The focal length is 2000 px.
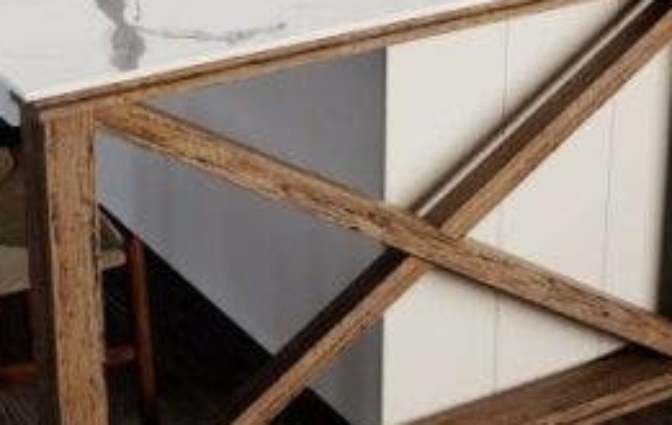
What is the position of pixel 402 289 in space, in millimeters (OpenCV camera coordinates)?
(103, 118, 3088)

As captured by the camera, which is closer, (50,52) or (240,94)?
(50,52)

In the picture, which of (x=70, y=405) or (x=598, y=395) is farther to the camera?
(x=598, y=395)

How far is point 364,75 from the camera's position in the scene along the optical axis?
3058mm

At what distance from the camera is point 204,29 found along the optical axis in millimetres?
2768

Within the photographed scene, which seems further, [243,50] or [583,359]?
[583,359]

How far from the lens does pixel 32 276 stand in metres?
2.77

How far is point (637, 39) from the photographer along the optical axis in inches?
126

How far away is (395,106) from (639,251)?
0.64 m

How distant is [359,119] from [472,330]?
17.0 inches

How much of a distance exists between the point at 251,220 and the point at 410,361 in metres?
0.43

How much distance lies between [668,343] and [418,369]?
47 centimetres

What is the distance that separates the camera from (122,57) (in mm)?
2665

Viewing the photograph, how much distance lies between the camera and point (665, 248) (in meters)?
3.49

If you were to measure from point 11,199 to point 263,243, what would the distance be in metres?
0.51

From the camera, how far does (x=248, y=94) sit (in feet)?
11.1

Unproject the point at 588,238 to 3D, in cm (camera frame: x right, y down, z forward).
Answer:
(42, 4, 337)

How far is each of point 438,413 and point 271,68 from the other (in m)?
0.81

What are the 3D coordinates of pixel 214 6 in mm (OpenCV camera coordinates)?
(-174, -295, 2860)

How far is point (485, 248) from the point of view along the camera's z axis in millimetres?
3162

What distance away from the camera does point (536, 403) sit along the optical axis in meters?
3.36
